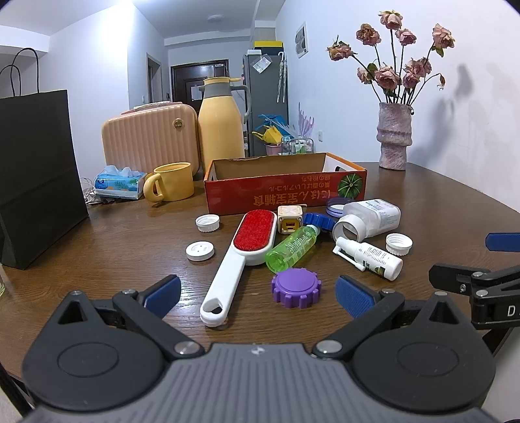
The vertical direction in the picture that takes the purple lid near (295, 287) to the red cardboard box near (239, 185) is up.
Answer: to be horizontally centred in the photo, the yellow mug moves right.
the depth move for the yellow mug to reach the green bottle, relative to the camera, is closer
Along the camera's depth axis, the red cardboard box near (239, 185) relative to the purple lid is farther.
